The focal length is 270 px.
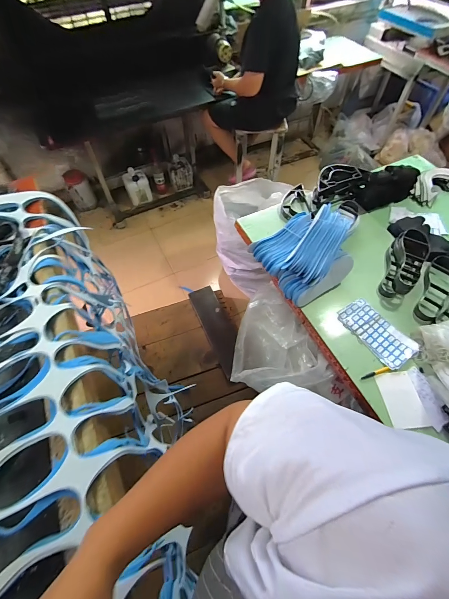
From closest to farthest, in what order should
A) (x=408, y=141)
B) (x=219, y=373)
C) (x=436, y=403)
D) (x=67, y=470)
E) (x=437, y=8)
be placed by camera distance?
(x=67, y=470)
(x=436, y=403)
(x=219, y=373)
(x=437, y=8)
(x=408, y=141)

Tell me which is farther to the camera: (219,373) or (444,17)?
(444,17)

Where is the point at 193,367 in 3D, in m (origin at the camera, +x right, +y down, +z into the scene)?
(-0.166, 0.363, 1.463)

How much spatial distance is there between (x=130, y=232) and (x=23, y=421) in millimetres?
1857

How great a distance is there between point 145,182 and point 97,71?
28.37 inches

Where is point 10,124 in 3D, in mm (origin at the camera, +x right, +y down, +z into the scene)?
(-1382, -1131, 1771)

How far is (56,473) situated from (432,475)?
48.2 centimetres

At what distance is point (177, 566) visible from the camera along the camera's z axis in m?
0.505

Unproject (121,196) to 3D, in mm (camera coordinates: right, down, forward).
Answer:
(-843, -843, 2241)

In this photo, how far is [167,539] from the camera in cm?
53.9

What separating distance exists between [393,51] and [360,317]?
2091 millimetres

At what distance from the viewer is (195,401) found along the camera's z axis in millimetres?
1423

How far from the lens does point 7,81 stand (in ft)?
5.396

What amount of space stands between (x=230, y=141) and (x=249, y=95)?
0.431m

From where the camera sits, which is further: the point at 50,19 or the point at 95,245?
the point at 95,245

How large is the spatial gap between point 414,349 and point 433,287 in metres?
0.262

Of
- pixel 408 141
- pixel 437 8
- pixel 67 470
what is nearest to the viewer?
pixel 67 470

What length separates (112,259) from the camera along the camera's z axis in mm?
2144

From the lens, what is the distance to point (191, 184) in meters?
2.337

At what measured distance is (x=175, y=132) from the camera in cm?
227.4

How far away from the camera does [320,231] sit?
88.8 cm

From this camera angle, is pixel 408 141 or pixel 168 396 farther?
pixel 408 141

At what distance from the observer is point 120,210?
225.7 cm
